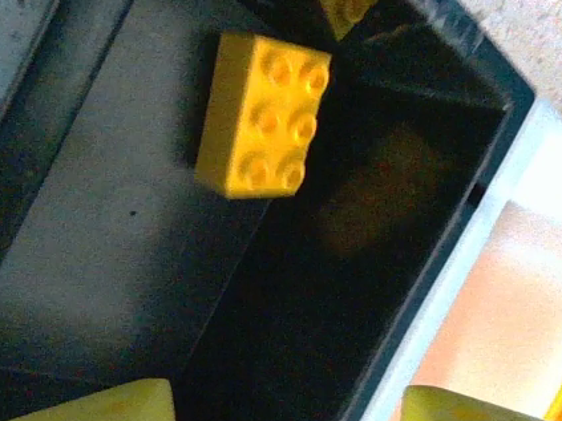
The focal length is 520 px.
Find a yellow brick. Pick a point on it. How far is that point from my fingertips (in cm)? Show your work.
Where the fingertips would meet: pixel (285, 409), depth ~ 9.3 cm
Yellow brick: pixel (262, 114), depth ~ 15.9 cm
Ahead = object depth - fingertip depth = 15.9 - 9.3 = 6.6 cm
Right of the fingertips ~ -0.6 cm
Down from the fingertips ~ -6.7 cm
Total distance = sqrt(ahead**2 + right**2 + down**2) = sqrt(6.6**2 + (-0.6)**2 + (-6.7)**2) = 9.4 cm
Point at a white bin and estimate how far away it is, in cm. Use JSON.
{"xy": [505, 302], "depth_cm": 25.2}
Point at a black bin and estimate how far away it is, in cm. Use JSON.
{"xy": [80, 234], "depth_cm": 16.7}
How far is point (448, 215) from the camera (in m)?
0.149
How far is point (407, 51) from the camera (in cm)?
14.2
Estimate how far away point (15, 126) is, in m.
0.081
